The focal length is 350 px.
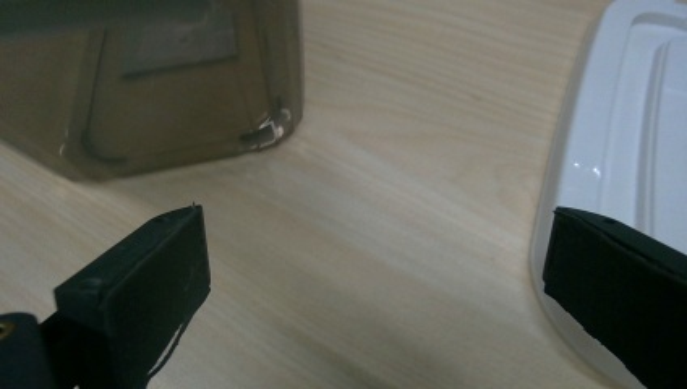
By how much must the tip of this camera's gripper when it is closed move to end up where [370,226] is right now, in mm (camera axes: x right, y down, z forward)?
(3, 5, 44)

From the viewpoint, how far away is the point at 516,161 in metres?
0.17

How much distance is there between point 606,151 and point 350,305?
5.49 inches

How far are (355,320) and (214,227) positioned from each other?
7.3 centimetres

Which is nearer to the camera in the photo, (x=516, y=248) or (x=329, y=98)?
(x=516, y=248)

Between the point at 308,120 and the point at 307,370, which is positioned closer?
the point at 307,370

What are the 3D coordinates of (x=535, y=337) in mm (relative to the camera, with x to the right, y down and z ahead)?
(73, 54, 132)

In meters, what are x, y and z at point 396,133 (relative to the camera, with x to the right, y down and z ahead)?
(0.028, -0.032, 0.182)

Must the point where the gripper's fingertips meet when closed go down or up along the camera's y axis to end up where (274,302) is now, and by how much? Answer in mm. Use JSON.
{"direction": "down", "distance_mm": 34}

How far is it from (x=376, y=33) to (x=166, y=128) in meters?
0.14

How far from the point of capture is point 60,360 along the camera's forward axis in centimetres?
5.3

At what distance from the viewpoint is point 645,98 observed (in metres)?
0.18

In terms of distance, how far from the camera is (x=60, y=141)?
0.17m

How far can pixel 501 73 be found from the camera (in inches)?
8.05

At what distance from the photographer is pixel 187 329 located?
0.13m

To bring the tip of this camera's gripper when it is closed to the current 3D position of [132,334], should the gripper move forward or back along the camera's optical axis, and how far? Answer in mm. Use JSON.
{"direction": "back", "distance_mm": 54}

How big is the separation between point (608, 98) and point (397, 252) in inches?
5.41

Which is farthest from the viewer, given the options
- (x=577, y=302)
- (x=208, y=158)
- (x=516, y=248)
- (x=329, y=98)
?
(x=329, y=98)

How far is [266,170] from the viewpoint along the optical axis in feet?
0.56

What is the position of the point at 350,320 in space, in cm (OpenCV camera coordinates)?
(0.3, 4.8, 13.6)

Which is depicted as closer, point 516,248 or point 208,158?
point 516,248

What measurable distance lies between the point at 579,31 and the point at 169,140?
0.26 metres

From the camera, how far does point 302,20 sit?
232mm

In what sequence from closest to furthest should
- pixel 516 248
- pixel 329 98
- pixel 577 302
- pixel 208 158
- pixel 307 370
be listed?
pixel 577 302 < pixel 307 370 < pixel 516 248 < pixel 208 158 < pixel 329 98

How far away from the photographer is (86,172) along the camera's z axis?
0.560ft

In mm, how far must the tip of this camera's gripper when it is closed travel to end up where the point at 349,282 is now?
42

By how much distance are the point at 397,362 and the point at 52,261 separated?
0.15 m
